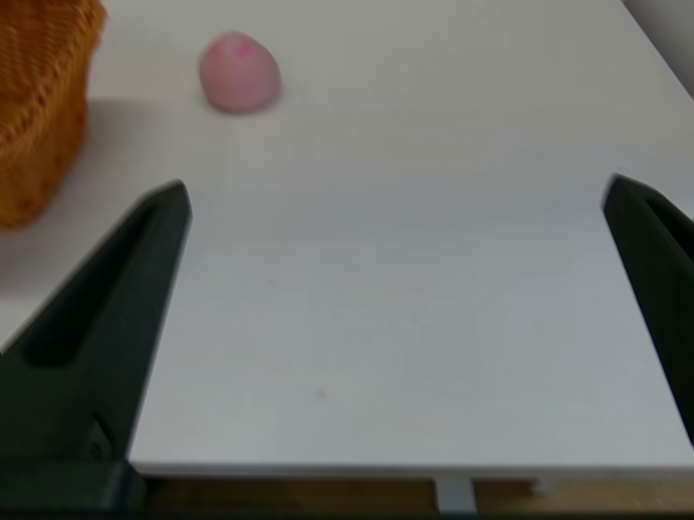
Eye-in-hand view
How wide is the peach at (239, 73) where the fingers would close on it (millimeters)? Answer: 62mm
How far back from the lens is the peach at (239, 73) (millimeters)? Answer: 414mm
